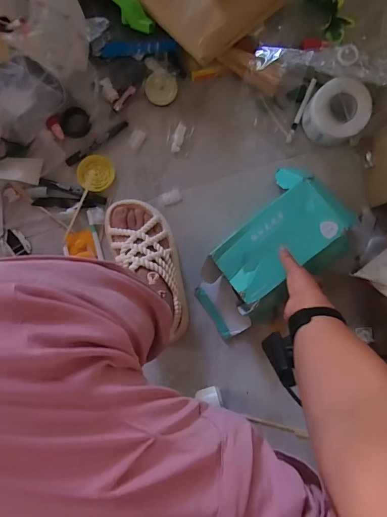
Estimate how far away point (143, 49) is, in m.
0.62
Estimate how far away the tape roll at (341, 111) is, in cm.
62.8
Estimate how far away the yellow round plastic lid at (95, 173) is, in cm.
65.6
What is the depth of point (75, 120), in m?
0.65
